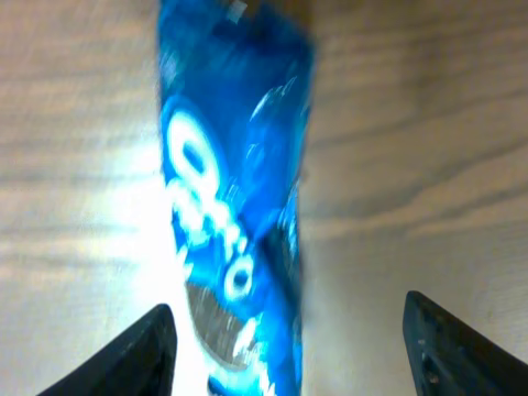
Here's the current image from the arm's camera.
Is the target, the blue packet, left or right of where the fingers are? Left.
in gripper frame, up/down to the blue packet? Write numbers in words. Up sixty-three millimetres.
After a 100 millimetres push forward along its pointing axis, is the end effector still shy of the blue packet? No.
